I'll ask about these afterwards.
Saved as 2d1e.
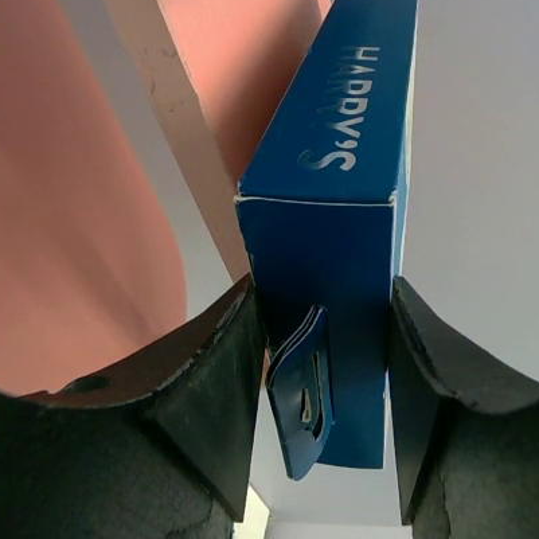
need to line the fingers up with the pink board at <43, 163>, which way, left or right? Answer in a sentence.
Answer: For the pink board at <43, 163>, it's left.
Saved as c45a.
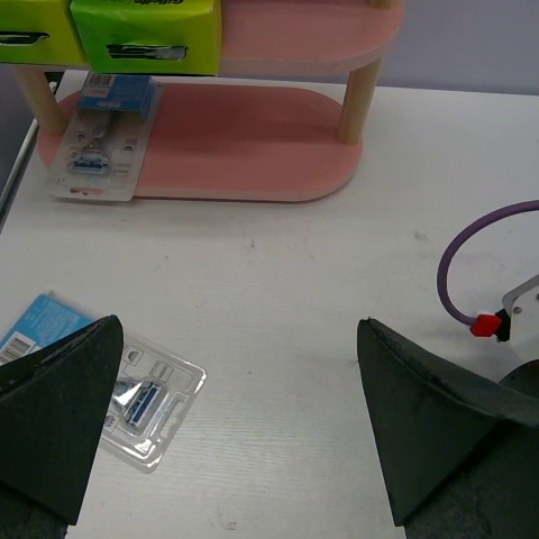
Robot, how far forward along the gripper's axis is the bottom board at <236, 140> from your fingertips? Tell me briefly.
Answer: 38.0 centimetres forward.
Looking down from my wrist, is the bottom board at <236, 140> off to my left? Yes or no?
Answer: Yes
